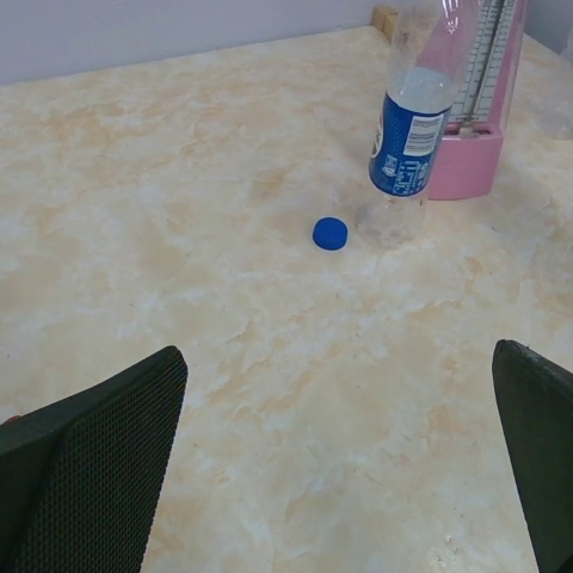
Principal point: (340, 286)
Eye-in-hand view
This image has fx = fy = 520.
Input: Estimate where the label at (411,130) is relative to the camera in 3D, returning x, y, z in millimetres with axes x forward, y left, z up.
Output: (363, -50, 110)
Input: In millimetres, what are the coordinates of the bottle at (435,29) in a camera-aligned frame (x forward, y left, z up) whose origin is the gripper's fingertip point?
Output: (173, -60, 181)
